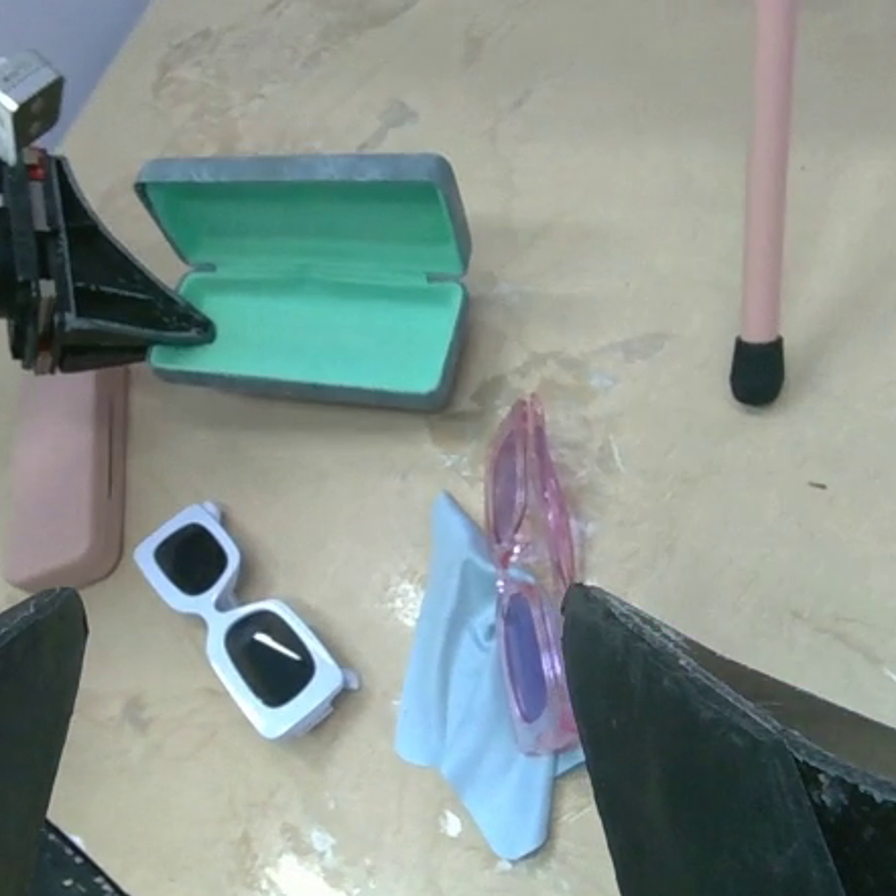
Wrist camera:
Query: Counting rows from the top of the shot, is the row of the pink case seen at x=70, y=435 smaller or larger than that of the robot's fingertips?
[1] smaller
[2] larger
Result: [1]
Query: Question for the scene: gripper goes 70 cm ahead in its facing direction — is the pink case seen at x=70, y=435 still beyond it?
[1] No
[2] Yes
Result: [1]
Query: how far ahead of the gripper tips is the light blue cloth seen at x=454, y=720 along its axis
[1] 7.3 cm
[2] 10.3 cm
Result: [2]
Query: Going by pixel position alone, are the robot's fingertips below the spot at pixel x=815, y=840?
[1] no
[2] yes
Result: [1]
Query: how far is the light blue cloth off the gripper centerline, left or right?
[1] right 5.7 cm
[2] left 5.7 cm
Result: [1]
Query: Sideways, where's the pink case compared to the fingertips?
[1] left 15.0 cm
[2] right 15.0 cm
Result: [1]
